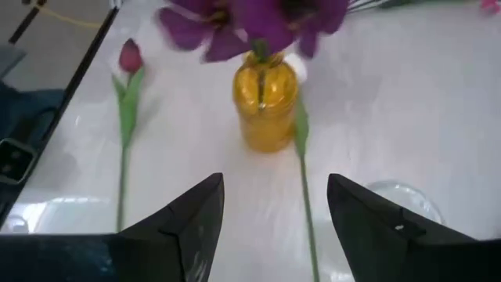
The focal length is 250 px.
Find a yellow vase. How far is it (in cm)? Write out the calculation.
Location: (266, 99)
Edge pixels: (234, 102), (295, 102)
Size in the image = 295 - 234 = 61 px
True size ≈ 5.7 cm
Depth = focal length * true size / size in the image = 250 * 5.7 / 61 = 23.4 cm
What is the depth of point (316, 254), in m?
0.257
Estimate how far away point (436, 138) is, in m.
0.303
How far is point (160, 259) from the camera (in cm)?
5.0
